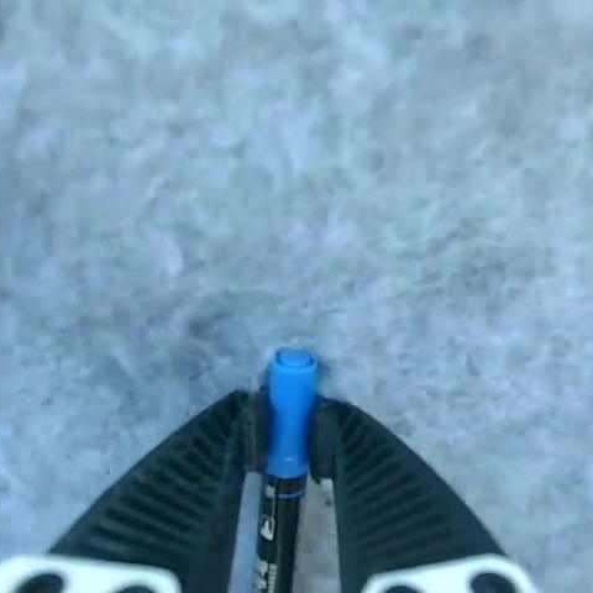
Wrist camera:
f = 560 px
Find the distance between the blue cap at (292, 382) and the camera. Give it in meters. 0.114 m
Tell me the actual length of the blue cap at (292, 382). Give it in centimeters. 2.7 cm
